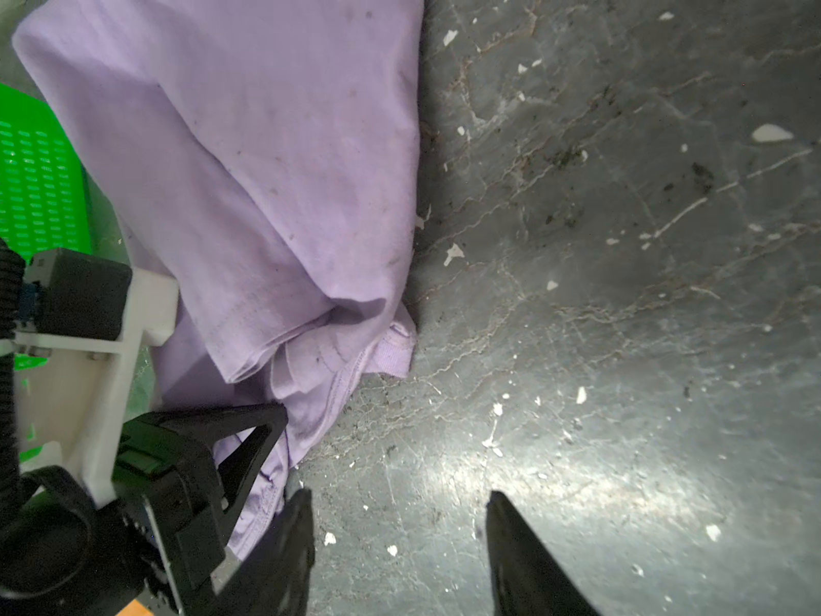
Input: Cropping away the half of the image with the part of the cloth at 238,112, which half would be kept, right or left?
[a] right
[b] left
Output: [a]
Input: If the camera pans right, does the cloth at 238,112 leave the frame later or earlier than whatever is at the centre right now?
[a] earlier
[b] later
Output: [a]
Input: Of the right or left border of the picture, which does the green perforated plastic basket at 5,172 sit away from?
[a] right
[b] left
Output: [a]
